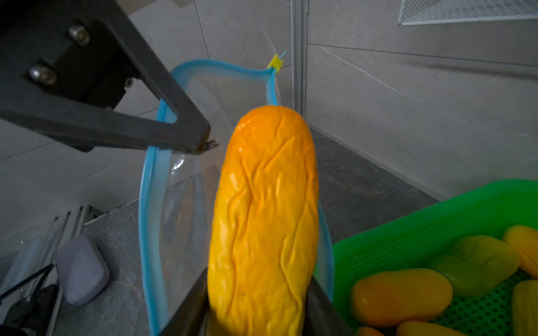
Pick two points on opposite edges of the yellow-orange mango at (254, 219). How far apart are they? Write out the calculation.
Actual size ≈ 4.1 cm
Edge pixels: (213, 216), (318, 226)
Size in pixels = √((318 − 213)² + (226 − 216)²) = 105 px
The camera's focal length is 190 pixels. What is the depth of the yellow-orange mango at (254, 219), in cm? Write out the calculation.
Depth = focal length × actual size ÷ size in pixels = 190 × 4.1 ÷ 105 = 7.4 cm
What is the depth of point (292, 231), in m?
0.07
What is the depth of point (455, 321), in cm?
23.6
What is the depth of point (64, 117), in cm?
7.4
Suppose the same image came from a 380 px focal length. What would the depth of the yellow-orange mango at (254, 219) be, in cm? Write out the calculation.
Depth = focal length × actual size ÷ size in pixels = 380 × 4.1 ÷ 105 = 14.8 cm
